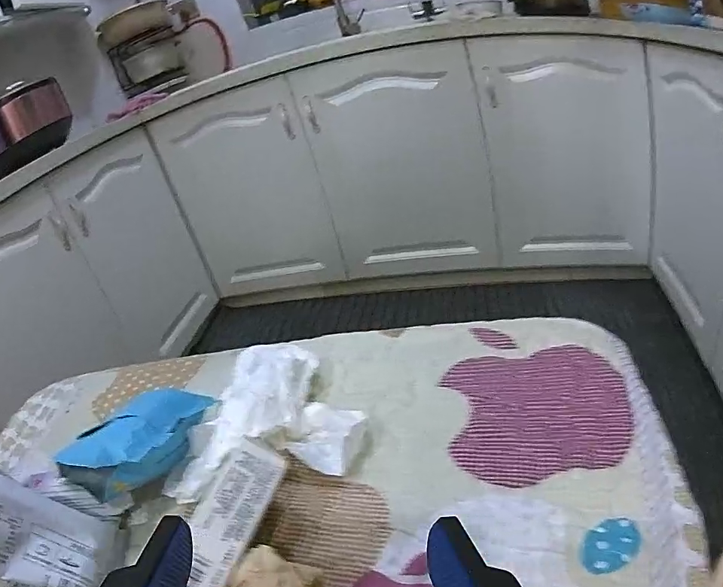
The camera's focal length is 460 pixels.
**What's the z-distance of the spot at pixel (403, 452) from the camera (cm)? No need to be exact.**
26 centimetres from the camera.

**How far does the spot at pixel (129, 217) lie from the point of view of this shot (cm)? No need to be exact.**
The spot at pixel (129, 217) sits about 113 centimetres away.

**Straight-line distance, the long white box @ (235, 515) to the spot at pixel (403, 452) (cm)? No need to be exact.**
roughly 11 centimetres

